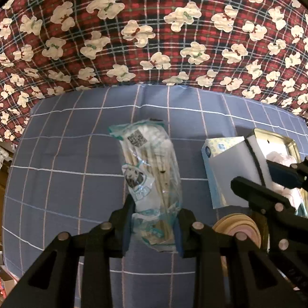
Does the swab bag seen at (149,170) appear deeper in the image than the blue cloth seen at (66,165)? nope
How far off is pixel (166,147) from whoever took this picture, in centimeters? 10.6 cm
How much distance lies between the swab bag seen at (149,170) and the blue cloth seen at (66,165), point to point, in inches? 10.3 in
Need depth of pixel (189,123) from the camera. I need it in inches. 13.4 in
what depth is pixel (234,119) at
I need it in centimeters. 35.7 cm
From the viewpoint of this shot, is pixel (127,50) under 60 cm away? yep
